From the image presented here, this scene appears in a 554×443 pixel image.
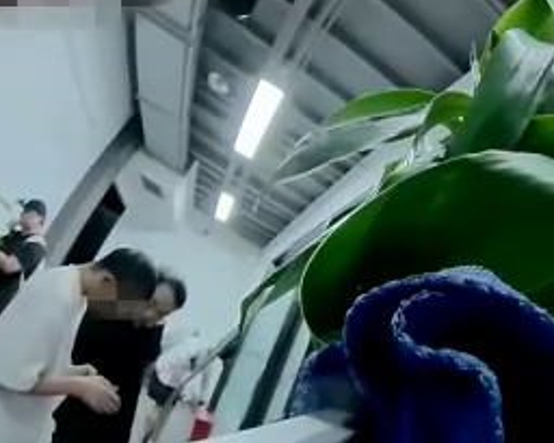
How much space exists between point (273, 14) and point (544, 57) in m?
2.944

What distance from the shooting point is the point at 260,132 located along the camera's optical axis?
3.565 meters

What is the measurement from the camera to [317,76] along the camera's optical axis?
292.5cm

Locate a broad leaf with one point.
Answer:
(462, 223)

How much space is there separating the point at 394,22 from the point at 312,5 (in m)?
0.659

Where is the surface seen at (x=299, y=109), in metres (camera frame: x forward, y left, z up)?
(3.427, -0.194, 1.172)

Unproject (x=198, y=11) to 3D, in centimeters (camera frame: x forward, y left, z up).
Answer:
(250.3, 72.1, 161.8)

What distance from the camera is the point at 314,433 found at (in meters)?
0.075

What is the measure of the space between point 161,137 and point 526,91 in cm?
517.8

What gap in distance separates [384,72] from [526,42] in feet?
8.819

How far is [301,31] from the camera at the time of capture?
2.576m

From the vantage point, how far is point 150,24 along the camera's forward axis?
9.446ft

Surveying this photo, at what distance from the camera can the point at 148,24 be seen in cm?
290.1

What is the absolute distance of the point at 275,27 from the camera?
8.834 feet

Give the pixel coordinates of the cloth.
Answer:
(446, 398)

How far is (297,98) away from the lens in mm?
3309
